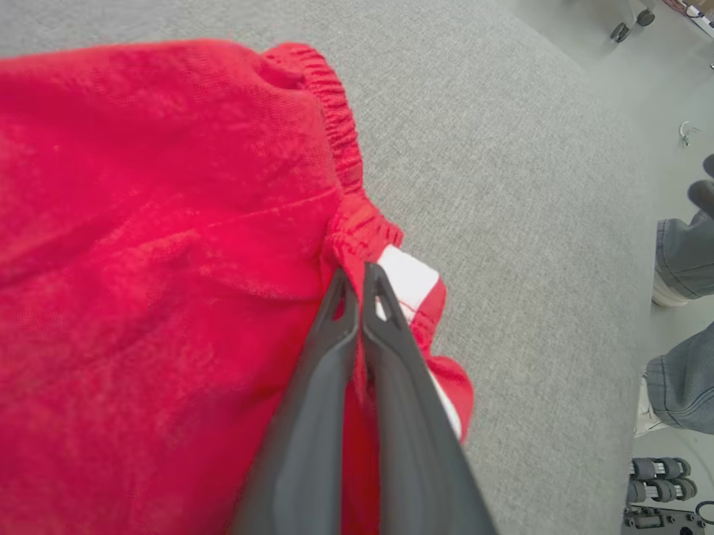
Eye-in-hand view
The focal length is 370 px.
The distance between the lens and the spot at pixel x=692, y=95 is 125.4 cm.
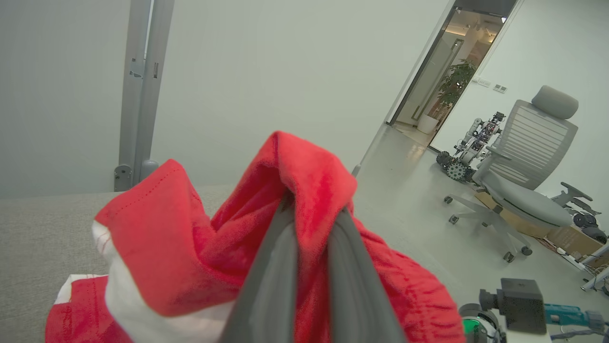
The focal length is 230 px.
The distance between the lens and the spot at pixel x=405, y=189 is 186.2 cm.
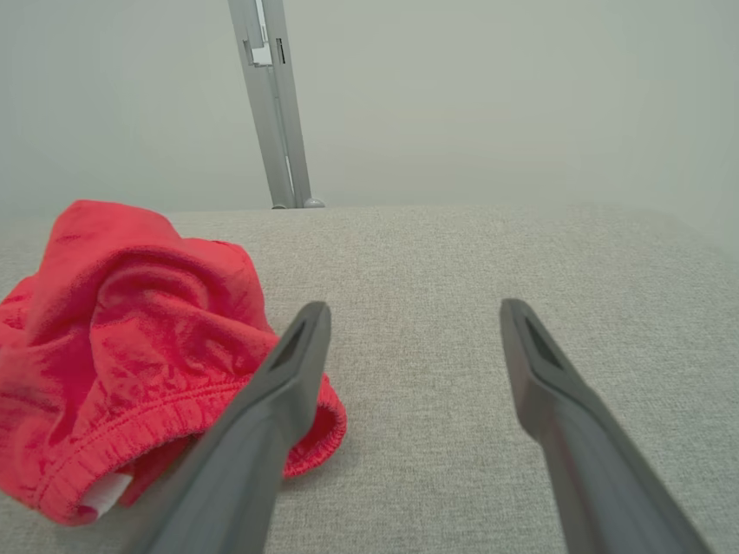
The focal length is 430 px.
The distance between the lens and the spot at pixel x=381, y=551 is 18.0 cm.
